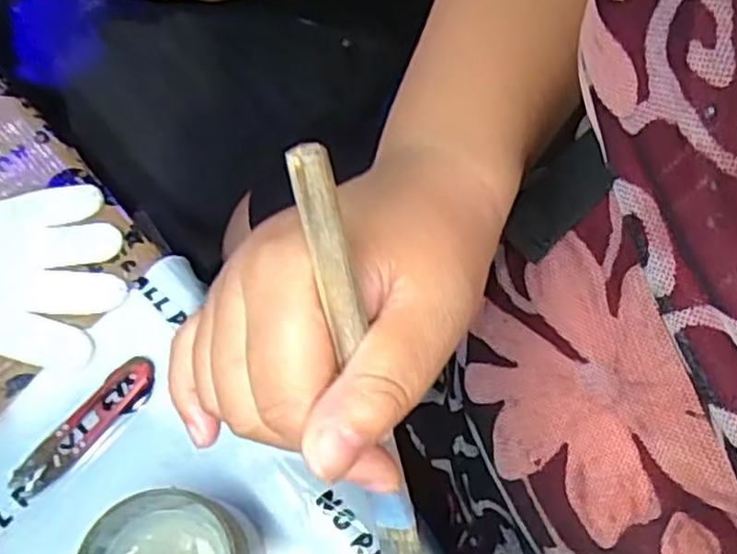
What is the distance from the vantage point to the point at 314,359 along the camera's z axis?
20.3 cm

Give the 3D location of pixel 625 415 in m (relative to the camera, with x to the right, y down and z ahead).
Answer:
(0.095, 0.051, 0.254)

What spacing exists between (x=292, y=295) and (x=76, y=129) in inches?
24.11

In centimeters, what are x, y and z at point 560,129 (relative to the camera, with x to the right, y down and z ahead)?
(8.2, -6.1, 29.9)

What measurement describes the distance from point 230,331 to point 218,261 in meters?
0.480

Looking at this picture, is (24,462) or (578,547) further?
(24,462)

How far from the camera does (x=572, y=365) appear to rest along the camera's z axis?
27.2cm

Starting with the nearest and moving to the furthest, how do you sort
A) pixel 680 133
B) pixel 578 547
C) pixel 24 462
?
pixel 680 133
pixel 578 547
pixel 24 462

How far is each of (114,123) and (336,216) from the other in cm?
59.3

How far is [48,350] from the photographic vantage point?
1.612 feet

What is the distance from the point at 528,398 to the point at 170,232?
0.462m

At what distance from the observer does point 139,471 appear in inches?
17.82

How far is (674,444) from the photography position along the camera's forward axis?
0.242m

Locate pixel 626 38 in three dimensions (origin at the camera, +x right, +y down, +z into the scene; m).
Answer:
(0.080, -0.073, 0.219)

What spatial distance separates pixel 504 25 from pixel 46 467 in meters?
0.371

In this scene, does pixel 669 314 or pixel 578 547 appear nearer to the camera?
pixel 669 314

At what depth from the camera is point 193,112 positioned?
704 millimetres

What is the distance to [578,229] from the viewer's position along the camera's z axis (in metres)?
0.279

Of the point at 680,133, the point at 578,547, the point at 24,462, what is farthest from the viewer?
the point at 24,462

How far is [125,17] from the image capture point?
745mm

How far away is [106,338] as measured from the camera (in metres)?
0.491

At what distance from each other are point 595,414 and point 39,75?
0.736 metres
